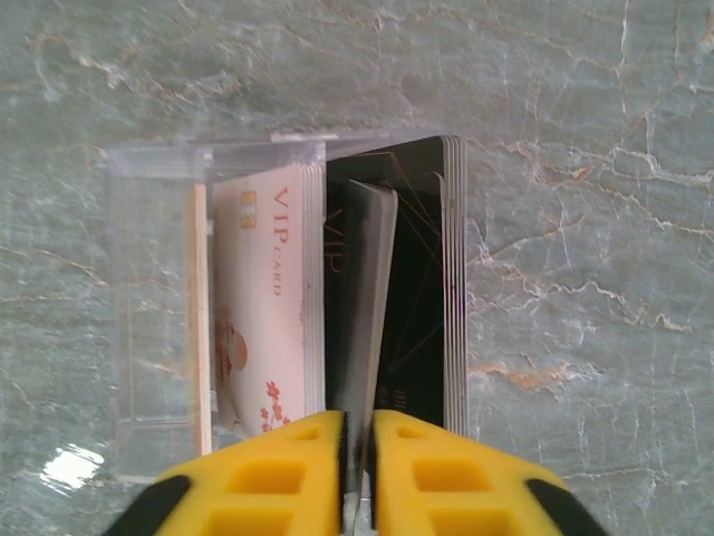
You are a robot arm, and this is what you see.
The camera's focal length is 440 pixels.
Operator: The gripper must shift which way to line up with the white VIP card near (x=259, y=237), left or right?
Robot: Left
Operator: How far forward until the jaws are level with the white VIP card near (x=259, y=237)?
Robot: 2 inches
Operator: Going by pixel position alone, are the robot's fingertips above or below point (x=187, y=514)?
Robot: Above
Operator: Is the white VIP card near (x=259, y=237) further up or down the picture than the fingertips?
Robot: Up
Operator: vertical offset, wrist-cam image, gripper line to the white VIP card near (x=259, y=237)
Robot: Up 1 inch
